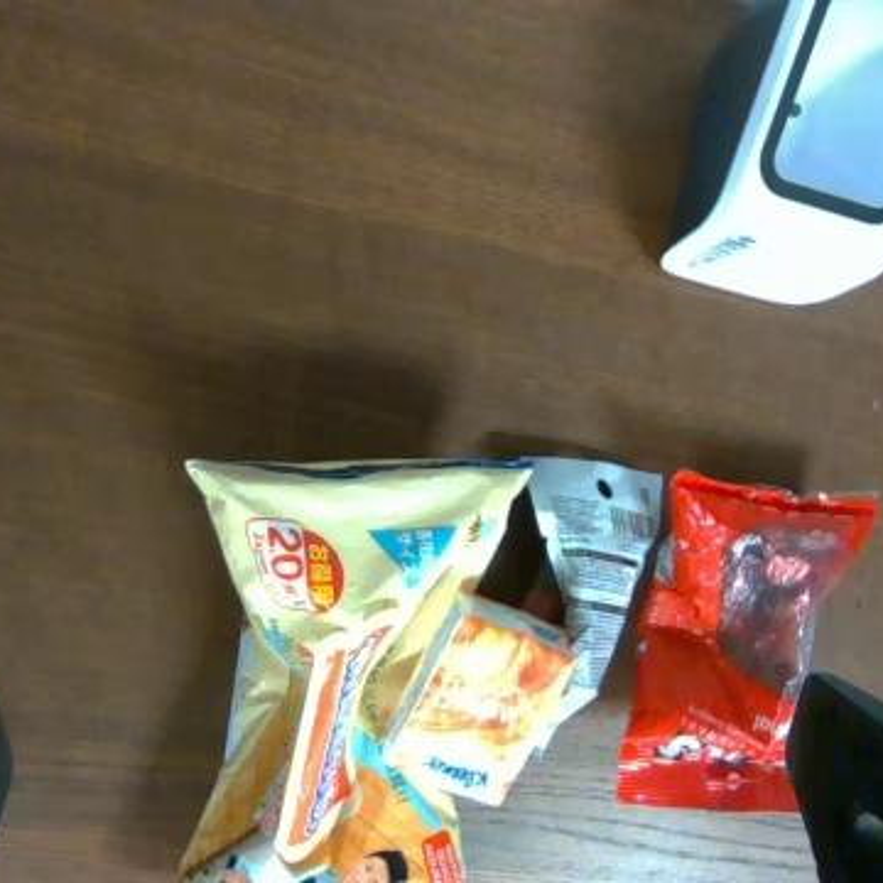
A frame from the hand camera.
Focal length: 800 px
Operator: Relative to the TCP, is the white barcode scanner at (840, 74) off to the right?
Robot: Yes.
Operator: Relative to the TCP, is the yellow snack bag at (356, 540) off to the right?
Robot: No.
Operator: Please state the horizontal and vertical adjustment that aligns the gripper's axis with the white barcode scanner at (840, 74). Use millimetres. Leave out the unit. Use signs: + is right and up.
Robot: [174, 66]
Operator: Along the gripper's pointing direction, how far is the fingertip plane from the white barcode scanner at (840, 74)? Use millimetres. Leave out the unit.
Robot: 276
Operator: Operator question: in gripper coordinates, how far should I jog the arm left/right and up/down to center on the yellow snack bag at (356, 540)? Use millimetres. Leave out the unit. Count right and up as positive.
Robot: [-16, -85]
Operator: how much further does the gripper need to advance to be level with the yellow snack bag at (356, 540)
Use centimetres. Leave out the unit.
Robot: 17.0
